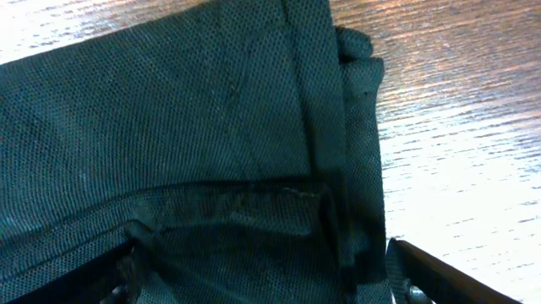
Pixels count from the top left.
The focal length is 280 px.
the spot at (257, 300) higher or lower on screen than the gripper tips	Lower.
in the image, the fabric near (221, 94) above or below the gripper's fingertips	Above.
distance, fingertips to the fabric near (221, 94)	5.5 cm.
